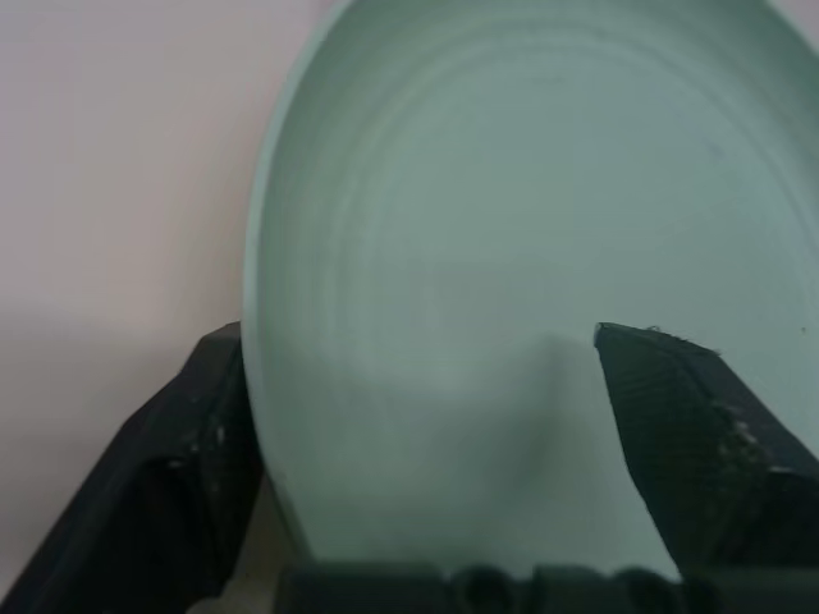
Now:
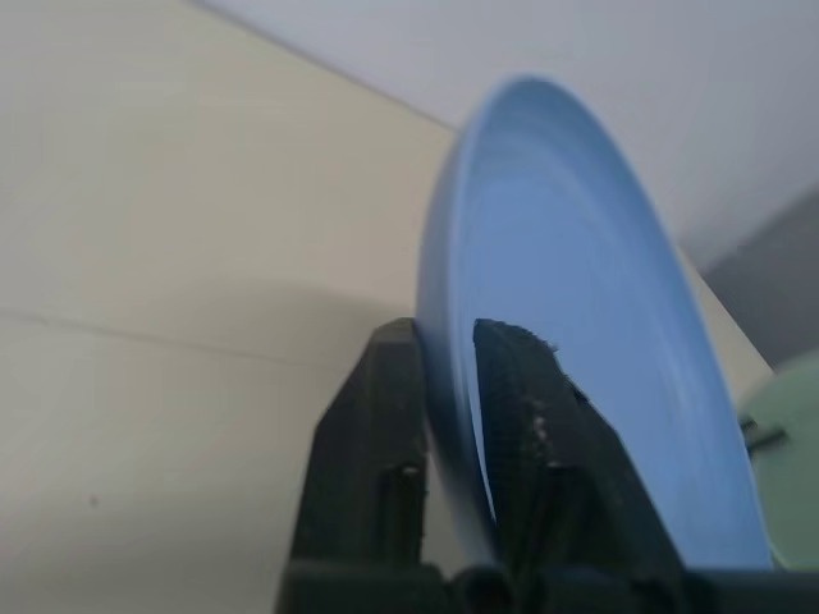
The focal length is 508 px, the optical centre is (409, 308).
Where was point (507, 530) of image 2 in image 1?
on the gripper
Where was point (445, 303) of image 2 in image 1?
moved
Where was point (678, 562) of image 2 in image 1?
on the gripper
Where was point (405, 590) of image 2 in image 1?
on the gripper
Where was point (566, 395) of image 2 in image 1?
on the gripper
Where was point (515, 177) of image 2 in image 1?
out of view
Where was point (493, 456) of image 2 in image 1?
on the gripper
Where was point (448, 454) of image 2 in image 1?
on the gripper
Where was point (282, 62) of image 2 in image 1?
out of view
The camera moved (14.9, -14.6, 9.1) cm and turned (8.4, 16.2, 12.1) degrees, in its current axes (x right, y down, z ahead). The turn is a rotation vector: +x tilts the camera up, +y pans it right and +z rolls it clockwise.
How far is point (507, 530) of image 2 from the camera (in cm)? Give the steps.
In image 1: it moves with the camera, so can't triangulate
Estimated depth ≈ 7.0 cm
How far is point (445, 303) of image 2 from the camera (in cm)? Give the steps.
In image 1: it moved, so can't triangulate
Estimated depth ≈ 8.4 cm
